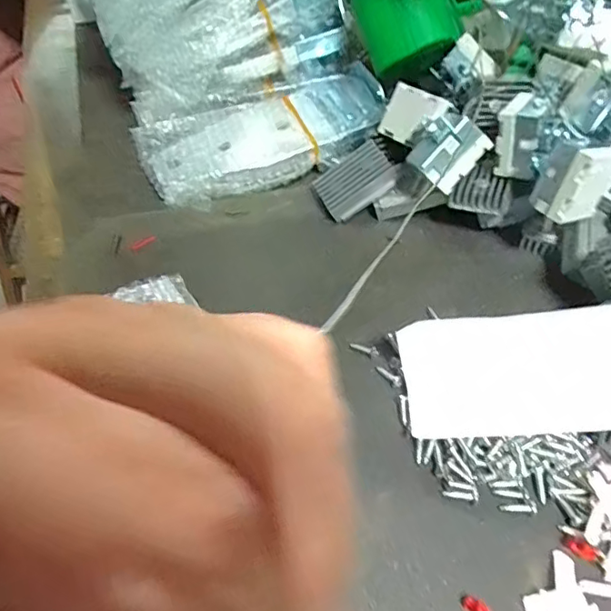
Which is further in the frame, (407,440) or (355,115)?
(355,115)

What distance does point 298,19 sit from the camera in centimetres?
36.6

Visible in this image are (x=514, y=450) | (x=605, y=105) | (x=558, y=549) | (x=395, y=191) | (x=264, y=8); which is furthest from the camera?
(x=264, y=8)

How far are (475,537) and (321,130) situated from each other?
0.254m

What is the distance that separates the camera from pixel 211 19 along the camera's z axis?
1.156 ft

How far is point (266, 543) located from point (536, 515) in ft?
0.614

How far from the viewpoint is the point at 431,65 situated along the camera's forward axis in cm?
34.8

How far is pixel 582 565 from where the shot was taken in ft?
0.666

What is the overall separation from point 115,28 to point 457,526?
0.346 meters

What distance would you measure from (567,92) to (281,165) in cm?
16.5

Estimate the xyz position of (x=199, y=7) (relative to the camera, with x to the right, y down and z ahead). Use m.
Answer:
(-0.068, -0.191, 0.346)

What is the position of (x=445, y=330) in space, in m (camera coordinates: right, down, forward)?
(0.059, 0.011, 0.229)

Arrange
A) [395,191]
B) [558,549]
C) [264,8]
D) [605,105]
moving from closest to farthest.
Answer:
[558,549] < [605,105] < [395,191] < [264,8]

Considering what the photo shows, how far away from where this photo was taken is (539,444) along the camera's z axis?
0.753ft

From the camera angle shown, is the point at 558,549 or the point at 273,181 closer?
the point at 558,549

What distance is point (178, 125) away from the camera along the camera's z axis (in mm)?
363

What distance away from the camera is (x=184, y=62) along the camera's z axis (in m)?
0.361

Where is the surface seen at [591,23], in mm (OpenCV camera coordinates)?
(158, -156, 298)

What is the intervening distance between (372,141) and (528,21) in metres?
0.116

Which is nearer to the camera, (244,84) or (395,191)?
(395,191)

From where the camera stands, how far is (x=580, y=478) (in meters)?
0.219

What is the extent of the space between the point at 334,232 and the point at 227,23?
159 mm

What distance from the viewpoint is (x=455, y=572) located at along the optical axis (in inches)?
7.98
